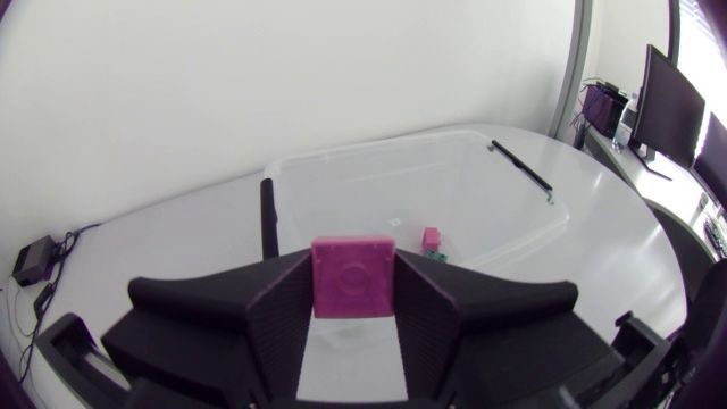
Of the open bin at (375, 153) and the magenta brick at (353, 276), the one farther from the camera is the open bin.
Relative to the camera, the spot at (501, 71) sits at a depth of 0.74 meters.
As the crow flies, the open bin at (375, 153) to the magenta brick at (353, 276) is 0.22 meters.
